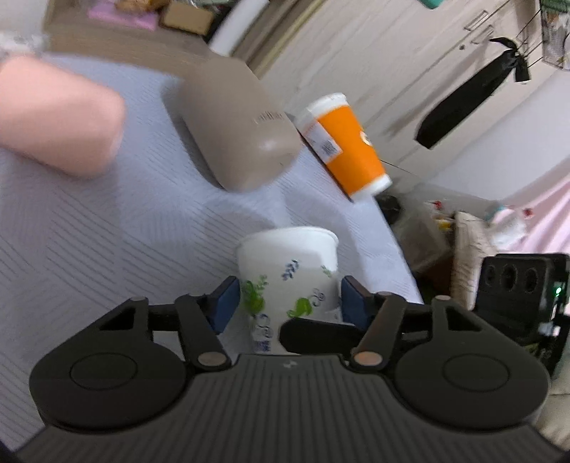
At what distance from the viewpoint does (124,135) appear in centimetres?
17.7

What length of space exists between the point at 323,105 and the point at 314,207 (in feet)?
0.434

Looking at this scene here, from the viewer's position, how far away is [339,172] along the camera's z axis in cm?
33.5

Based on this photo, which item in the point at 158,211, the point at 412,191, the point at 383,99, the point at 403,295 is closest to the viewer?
the point at 158,211

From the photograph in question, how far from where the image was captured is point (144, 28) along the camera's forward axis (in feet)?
1.344

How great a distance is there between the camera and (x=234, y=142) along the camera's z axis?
0.575 ft

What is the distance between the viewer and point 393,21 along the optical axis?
436 millimetres

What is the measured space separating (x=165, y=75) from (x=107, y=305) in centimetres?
25.0

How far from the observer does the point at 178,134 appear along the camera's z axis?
216mm

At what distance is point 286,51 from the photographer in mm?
472

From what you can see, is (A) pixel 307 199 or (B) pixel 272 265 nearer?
(B) pixel 272 265

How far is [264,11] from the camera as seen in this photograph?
1.531ft

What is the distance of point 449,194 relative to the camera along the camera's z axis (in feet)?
3.907

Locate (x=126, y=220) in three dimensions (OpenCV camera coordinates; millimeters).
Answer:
(-104, 1, 149)

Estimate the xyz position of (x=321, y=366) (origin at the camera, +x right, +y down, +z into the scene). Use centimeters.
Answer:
(0.8, 3.6, 5.7)

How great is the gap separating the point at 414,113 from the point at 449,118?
145 mm

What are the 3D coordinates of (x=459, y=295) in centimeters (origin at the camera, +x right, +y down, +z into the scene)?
(45.2, 20.2, 57.5)

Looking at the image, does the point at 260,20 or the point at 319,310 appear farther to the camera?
the point at 260,20

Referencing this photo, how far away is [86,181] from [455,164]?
1.466m

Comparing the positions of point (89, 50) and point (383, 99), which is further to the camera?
point (383, 99)

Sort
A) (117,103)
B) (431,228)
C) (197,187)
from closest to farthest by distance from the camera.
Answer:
(117,103)
(197,187)
(431,228)

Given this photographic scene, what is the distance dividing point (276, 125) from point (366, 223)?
0.218m

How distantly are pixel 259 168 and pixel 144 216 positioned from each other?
0.089m
